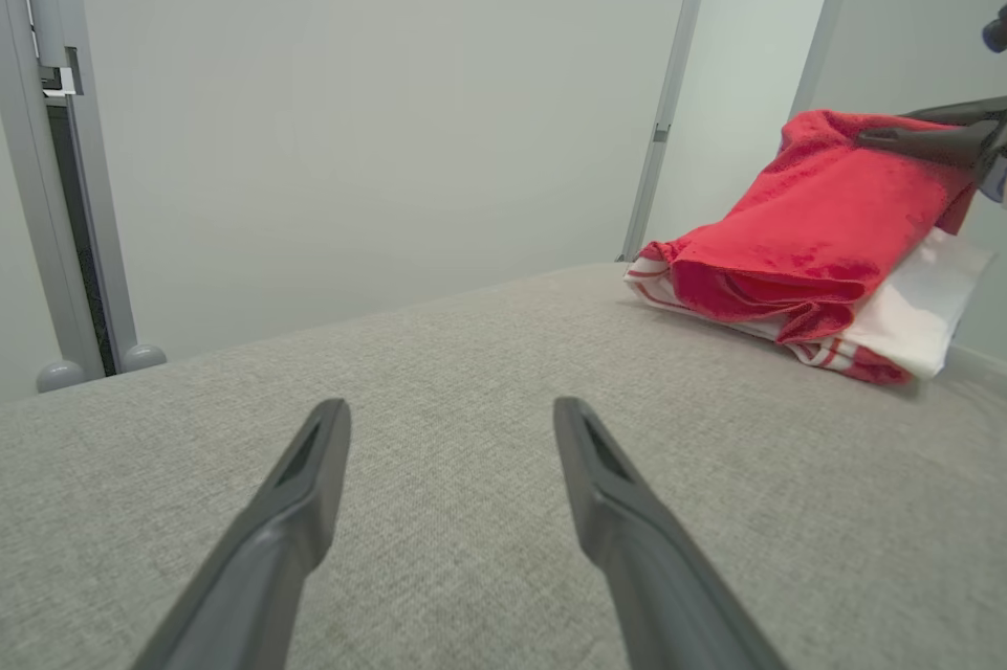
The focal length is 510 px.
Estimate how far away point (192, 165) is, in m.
0.481
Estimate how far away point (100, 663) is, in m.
0.108
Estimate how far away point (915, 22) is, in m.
0.728
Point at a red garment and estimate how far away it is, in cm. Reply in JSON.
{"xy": [843, 205], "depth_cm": 31.3}
